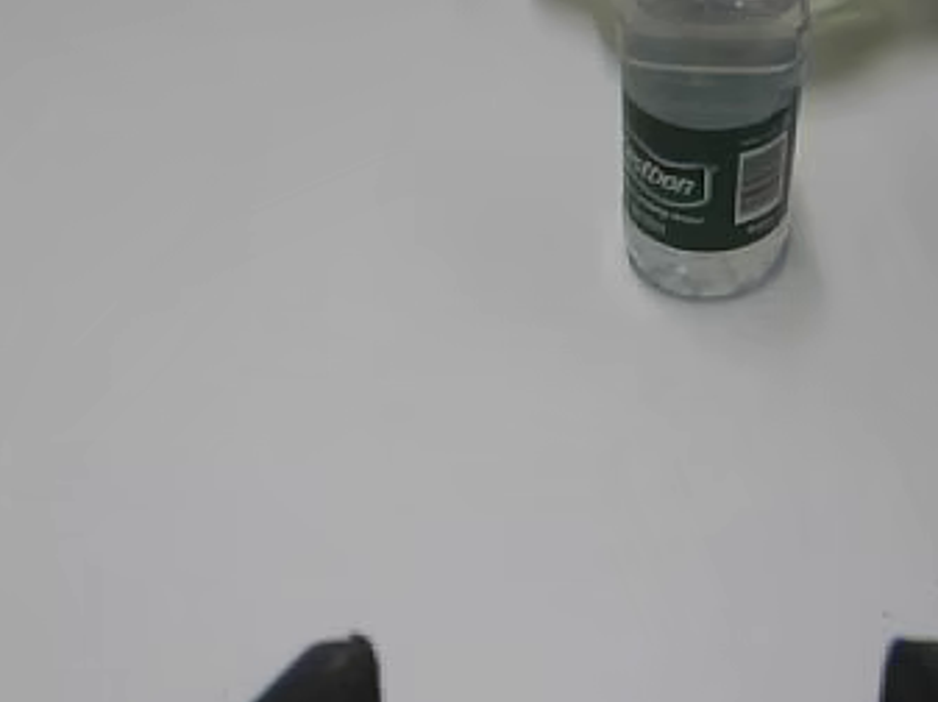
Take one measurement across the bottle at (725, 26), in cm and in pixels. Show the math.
True size ≈ 5.6 cm
Edges: (622, 26), (808, 26)
Size in pixels = 808 − 622 = 186 px
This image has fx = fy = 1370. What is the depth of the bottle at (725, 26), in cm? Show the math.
Depth = focal length × true size / size in pixels = 1370 × 5.6 / 186 = 41.2 cm
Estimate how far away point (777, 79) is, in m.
0.415
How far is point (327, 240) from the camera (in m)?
0.499
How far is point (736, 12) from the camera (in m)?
0.398
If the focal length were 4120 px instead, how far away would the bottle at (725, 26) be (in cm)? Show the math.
Depth = focal length × true size / size in pixels = 4120 × 5.6 / 186 = 124.0 cm
